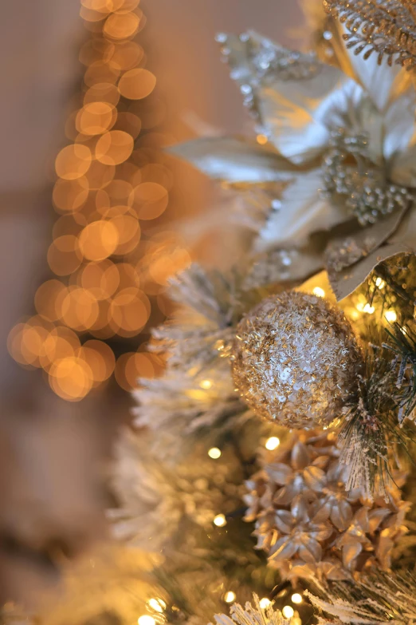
Q1. Please determine how far apart the gold glitter ornament at x=295, y=360 and the glittered leaf at x=235, y=160 are.
A1. Approximately 18.0cm.

Q2. Determine whether the gold glitter ornament at x=295, y=360 is narrower than 13cm.
A2. Yep.

